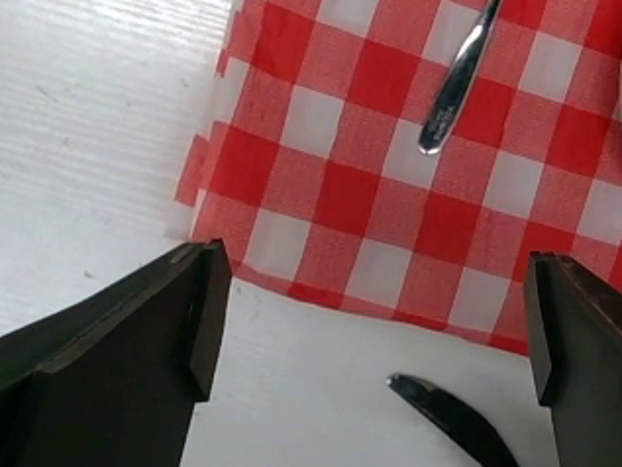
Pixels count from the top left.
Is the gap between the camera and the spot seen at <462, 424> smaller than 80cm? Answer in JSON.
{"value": true}
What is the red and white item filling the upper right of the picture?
A checkered cloth or napkin
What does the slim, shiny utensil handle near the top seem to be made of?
Metal
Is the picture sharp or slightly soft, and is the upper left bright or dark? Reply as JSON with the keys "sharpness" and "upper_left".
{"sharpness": "slightly soft", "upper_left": "bright"}
